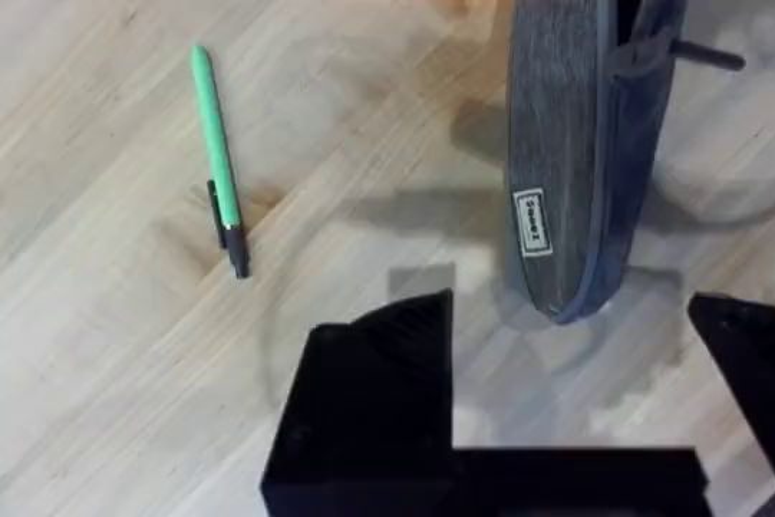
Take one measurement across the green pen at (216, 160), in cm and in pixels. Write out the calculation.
True span ≈ 14.5 cm
Edges: (194, 46), (240, 277)
Apparent span = √((240 - 194)² + (277 - 46)²) = 236 px
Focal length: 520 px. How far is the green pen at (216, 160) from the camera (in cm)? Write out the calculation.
Distance from the camera = focal length · true span / apparent span = 520 · 14.5 / 236 = 31.9 cm
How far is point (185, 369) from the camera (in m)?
0.331
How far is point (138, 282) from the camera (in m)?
0.329
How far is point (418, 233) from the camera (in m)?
0.332
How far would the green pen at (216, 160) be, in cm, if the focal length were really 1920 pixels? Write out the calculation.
Distance from the camera = focal length · true span / apparent span = 1920 · 14.5 / 236 = 118.0 cm
